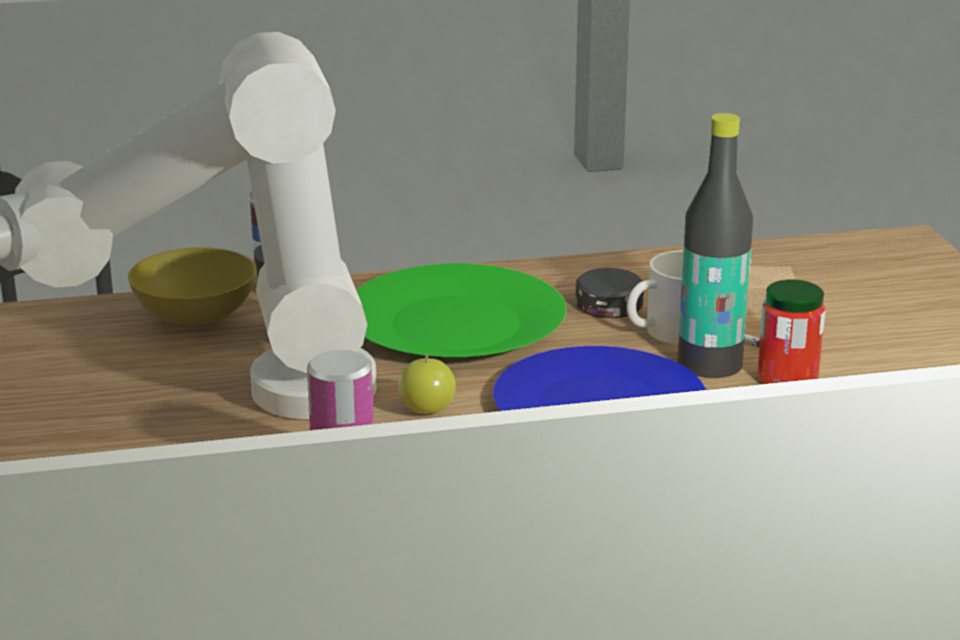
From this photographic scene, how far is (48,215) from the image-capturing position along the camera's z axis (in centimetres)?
185.4

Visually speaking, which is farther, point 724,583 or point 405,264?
point 405,264

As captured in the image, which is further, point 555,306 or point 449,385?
point 555,306

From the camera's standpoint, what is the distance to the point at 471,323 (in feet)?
6.883

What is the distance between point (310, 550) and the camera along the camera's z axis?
1380mm

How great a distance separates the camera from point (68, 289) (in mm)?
3863

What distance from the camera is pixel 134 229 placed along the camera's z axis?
4183mm

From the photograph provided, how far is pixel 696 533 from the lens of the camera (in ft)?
4.766

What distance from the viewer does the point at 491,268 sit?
2202mm

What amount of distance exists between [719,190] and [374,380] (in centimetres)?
43.7

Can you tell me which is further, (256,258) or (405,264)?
(405,264)

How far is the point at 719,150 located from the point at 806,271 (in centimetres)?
42.2

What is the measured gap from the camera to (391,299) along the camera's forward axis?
7.045 feet

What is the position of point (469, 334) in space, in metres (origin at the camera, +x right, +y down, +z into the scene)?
(-0.013, 0.017, 2.070)

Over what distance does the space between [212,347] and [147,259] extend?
0.175 m

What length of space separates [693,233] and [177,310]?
619 millimetres

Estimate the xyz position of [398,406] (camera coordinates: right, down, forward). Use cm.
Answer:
(-9.1, 9.6, 191.3)

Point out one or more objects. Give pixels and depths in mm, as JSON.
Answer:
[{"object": "can", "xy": [607, 292], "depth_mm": 2105}, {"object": "bottle", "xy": [716, 263], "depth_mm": 1913}]
